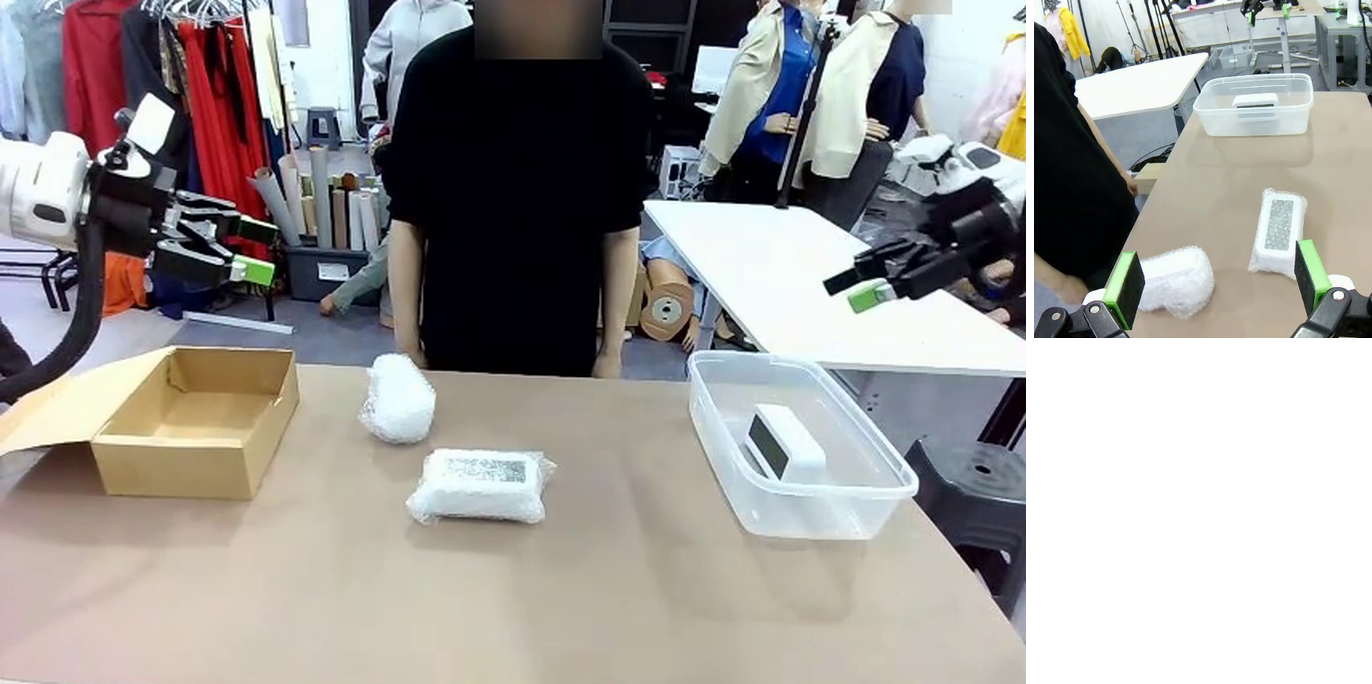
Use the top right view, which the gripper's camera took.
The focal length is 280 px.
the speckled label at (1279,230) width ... 4cm.
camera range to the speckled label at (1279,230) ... 48cm.
